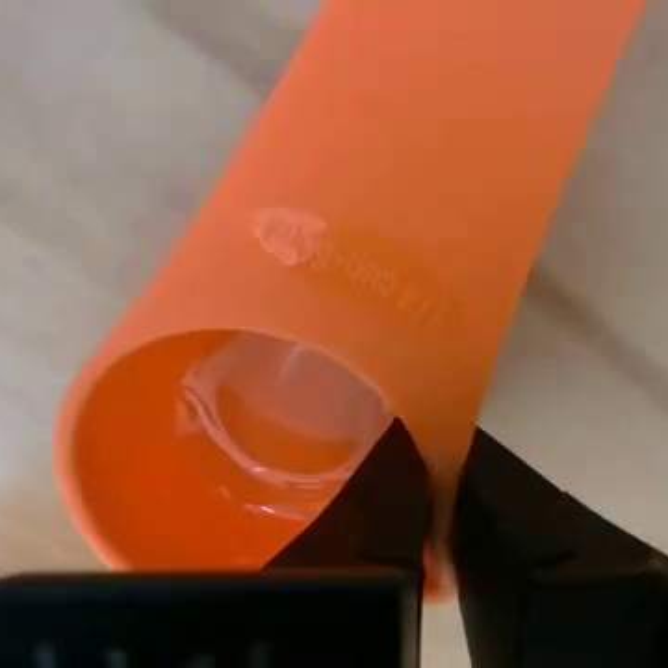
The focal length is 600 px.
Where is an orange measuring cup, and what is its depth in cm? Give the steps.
Location: (344, 279)
Edge pixels: (199, 214), (505, 333)
Size in the image = sqrt((505 - 199)**2 + (333 - 214)**2) = 328 px
Real size ~ 4.6 cm
Depth = focal length * real size / size in the image = 600 * 4.6 / 328 = 8.4 cm
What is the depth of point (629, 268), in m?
0.09
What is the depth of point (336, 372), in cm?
10.2
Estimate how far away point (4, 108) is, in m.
0.09
